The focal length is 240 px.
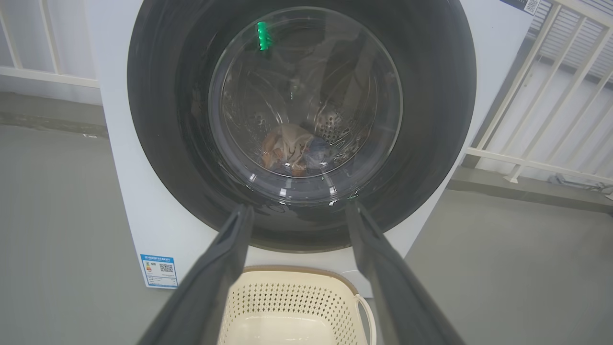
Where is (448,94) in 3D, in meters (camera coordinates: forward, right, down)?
(0.304, 0.187, -0.095)

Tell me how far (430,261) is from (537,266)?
466 millimetres

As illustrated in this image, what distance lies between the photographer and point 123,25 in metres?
0.270

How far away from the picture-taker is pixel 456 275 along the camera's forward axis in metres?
0.735

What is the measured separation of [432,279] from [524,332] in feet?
0.843

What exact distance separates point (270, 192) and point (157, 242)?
25.0 centimetres

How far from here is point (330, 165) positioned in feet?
1.670

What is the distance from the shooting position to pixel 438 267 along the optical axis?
2.485ft

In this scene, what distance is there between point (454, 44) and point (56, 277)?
88.3 centimetres

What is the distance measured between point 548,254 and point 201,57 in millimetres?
1373

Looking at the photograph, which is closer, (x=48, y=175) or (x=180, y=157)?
(x=180, y=157)

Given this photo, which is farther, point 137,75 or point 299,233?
point 299,233

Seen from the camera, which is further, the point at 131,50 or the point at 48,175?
the point at 48,175

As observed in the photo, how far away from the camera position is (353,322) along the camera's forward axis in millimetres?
464

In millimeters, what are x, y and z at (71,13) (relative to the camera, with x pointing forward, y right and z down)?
(793, -861, -563)

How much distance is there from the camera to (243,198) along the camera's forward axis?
1.281 ft

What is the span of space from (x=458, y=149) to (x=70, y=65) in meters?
1.349

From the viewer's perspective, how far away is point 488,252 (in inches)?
33.99

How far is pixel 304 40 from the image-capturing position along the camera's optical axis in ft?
1.065

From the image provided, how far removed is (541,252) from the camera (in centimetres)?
91.5

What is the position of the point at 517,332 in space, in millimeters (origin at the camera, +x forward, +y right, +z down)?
(589, 567, 448)

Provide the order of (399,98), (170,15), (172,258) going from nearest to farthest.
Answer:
(170,15), (399,98), (172,258)

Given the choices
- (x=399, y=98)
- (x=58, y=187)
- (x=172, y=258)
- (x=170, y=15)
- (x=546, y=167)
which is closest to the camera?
(x=170, y=15)
